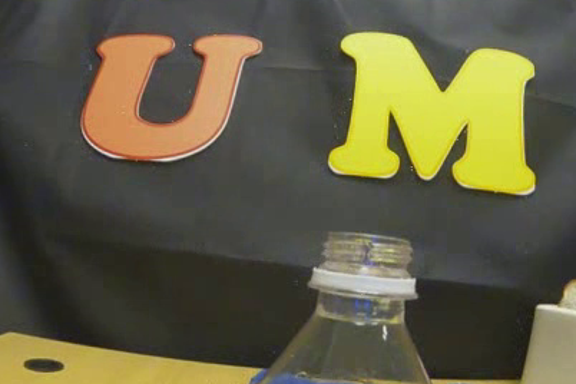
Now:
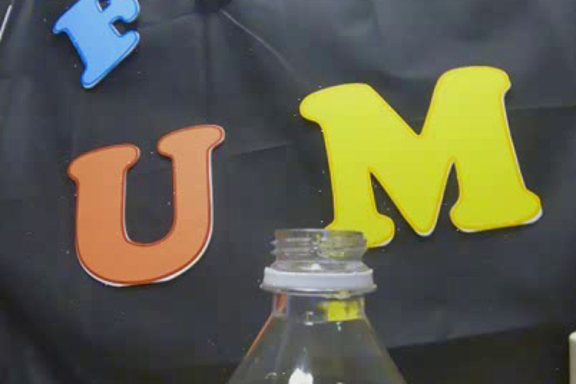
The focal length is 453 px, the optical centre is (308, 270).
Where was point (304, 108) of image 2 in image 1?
[345, 43]
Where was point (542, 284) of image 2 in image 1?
[520, 254]
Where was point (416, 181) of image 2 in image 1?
[429, 130]
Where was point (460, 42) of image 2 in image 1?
[499, 30]
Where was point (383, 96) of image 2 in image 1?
[419, 53]
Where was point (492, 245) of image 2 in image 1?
[483, 206]
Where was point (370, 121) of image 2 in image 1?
[402, 69]
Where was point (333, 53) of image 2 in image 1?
[384, 8]
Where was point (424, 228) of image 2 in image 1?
[426, 173]
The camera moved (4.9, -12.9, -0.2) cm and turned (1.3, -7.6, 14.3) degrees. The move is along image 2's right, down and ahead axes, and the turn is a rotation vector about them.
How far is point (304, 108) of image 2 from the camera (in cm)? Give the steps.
Match in image 1: (345, 43)
Lens distortion: too large to triangulate
Depth by eye ≈ 63.9 cm
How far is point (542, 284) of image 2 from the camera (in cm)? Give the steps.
Match in image 1: (520, 254)
Lens distortion: too large to triangulate
Depth by eye ≈ 59.8 cm
